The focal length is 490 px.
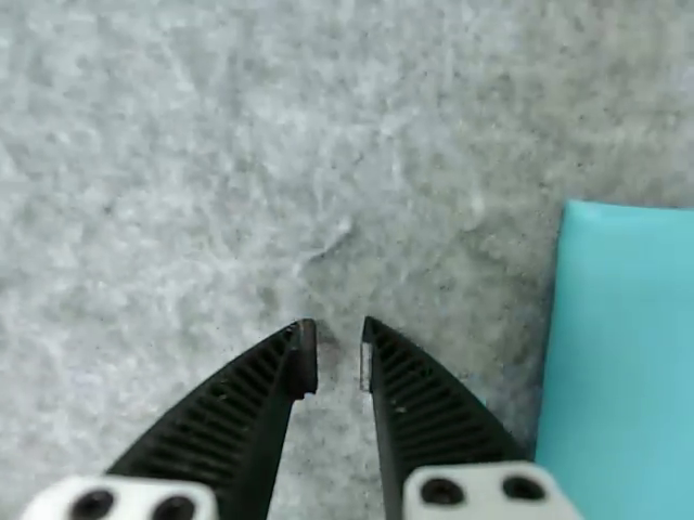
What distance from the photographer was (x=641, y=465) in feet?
0.46

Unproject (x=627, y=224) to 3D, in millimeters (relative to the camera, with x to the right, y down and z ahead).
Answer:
(75, -7, 127)

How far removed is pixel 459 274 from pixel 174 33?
9.7 centimetres

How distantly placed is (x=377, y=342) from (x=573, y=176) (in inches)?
2.77

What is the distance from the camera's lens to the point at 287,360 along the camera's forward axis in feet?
0.37

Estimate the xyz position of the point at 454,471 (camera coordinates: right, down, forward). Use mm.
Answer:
(19, 34, 76)

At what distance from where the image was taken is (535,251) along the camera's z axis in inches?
5.47

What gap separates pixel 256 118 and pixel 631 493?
148mm

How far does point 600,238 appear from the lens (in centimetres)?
12.9

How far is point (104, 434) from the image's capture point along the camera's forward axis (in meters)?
0.14

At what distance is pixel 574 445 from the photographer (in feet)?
0.47

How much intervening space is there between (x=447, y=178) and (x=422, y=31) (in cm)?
3.7

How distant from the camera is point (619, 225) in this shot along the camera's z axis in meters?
0.13

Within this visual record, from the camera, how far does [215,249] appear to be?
13.4 centimetres

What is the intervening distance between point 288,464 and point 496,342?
72mm

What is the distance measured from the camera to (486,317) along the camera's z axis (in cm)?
14.3

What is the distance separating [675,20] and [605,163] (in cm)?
3.9

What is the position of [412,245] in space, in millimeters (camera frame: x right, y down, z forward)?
(22, -2, 137)
